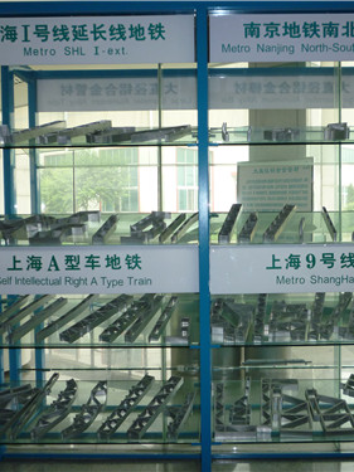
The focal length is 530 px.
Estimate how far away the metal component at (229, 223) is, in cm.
232.5
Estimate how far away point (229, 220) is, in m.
2.308
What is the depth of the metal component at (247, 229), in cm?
228.2
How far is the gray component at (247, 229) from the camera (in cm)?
228.2
